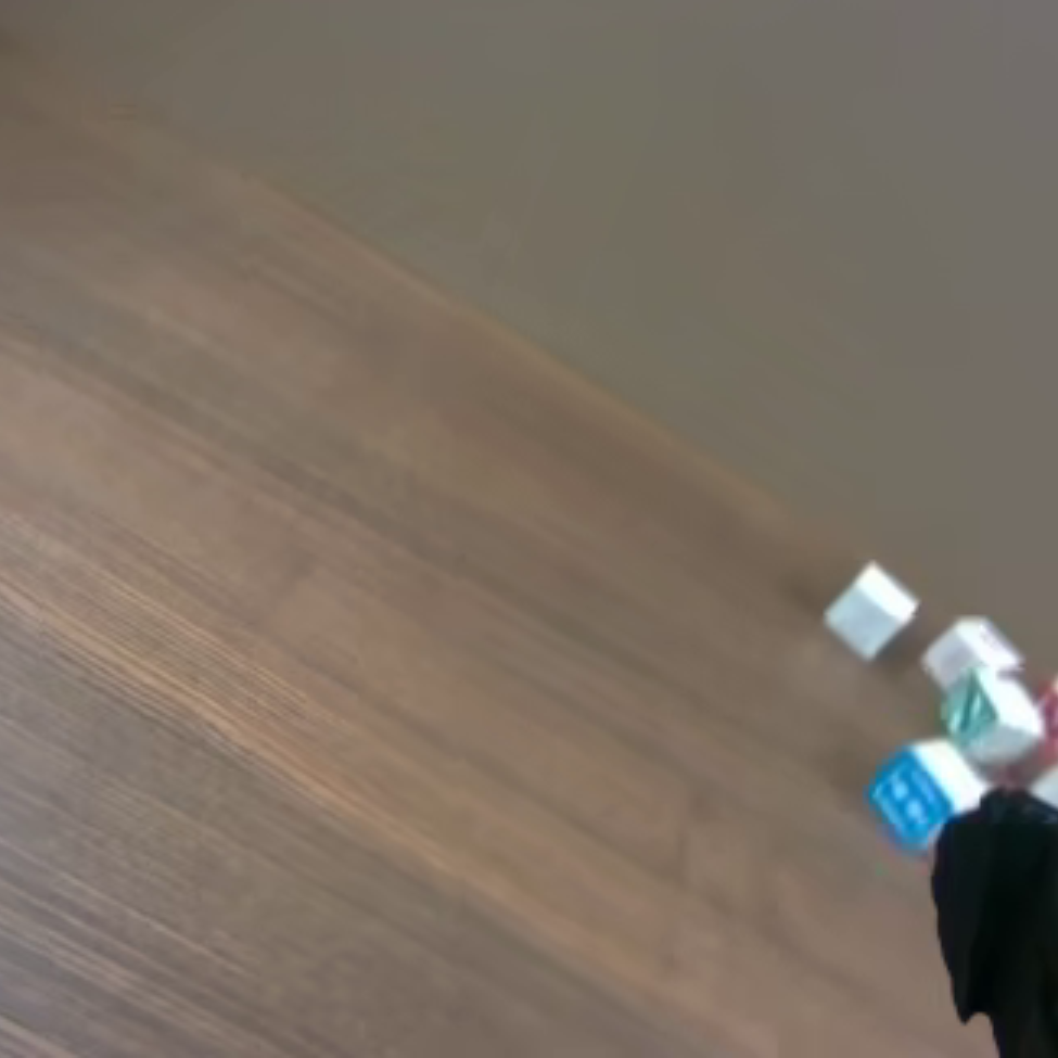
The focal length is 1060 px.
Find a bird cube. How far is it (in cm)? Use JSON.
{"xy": [926, 786], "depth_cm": 42.9}
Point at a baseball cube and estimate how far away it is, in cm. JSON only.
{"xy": [968, 649], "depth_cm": 54.1}
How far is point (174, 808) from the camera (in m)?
0.288
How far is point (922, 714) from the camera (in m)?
0.520
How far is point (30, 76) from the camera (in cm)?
61.4
